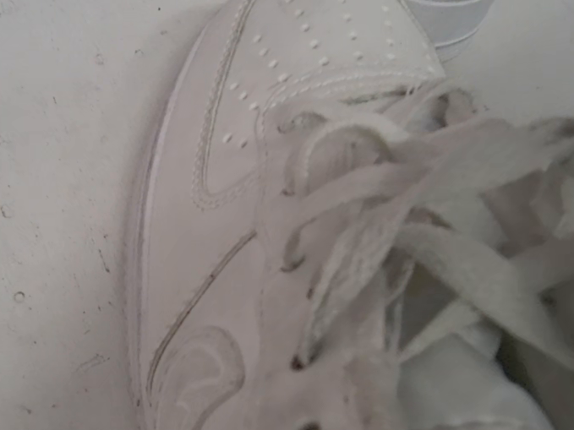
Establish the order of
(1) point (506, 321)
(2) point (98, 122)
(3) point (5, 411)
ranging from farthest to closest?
(2) point (98, 122) → (3) point (5, 411) → (1) point (506, 321)

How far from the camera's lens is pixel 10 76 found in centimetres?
20.9

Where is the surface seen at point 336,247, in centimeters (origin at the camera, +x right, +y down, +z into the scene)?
(0.7, 0.6, 9.6)

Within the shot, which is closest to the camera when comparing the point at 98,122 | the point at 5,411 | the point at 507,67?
the point at 5,411

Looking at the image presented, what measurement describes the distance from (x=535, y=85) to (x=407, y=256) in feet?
0.689

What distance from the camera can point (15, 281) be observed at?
173mm

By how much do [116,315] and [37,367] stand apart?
0.098ft

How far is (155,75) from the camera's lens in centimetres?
22.6

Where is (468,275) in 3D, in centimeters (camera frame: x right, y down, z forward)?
(2.7, 1.0, 9.6)

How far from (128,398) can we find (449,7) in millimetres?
177

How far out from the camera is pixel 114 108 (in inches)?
8.43

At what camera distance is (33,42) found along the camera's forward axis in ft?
0.716

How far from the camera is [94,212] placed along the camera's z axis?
0.632ft

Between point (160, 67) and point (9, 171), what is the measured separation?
0.071 metres

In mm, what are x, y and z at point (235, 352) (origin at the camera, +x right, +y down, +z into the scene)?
(-11, 27, 116)

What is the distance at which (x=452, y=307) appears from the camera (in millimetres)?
96

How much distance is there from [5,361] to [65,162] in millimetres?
71

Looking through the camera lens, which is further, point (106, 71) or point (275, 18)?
point (106, 71)

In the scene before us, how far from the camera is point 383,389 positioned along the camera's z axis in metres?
0.080

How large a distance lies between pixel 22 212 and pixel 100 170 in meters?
0.031

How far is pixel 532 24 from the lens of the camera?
298mm

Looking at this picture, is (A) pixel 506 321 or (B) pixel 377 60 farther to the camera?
(B) pixel 377 60

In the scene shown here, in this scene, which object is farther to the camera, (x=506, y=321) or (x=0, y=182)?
(x=0, y=182)
